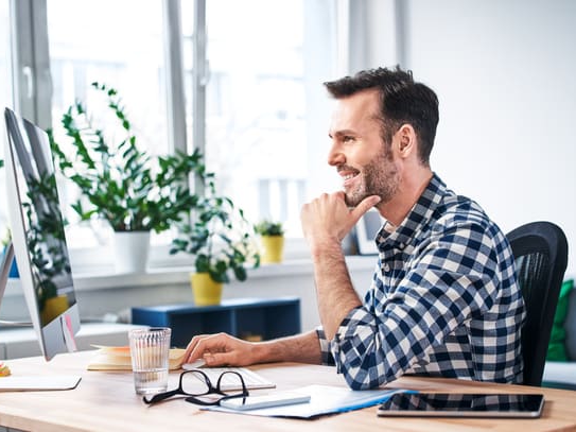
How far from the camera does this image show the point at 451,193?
2096mm

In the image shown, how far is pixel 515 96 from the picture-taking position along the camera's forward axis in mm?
4798

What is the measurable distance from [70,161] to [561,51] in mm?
2382

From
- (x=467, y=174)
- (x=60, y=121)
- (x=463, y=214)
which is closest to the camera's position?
(x=463, y=214)

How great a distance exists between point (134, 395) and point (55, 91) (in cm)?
271

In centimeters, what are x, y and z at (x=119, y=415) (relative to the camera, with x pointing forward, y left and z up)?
(149, 26, -31)

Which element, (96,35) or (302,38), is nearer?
(96,35)

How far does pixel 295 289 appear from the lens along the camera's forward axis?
4789 mm

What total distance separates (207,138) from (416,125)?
2.71 m

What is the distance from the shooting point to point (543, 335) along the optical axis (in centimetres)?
188

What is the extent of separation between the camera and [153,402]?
1591mm

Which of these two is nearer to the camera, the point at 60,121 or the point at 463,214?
the point at 463,214

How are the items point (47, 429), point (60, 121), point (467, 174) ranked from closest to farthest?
point (47, 429), point (60, 121), point (467, 174)

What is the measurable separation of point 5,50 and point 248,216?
1533 mm

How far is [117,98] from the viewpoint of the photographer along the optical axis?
14.5ft

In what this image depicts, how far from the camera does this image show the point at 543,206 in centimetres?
468

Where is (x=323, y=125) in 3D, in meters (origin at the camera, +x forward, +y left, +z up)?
(5.29, -0.19, 0.50)

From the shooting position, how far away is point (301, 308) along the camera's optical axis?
4.82m

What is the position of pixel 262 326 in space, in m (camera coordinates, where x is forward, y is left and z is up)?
(4.52, 0.12, -0.52)

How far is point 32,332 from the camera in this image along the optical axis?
131 inches

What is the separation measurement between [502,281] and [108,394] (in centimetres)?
78

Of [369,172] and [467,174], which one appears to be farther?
[467,174]

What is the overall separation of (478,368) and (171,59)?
2.99m
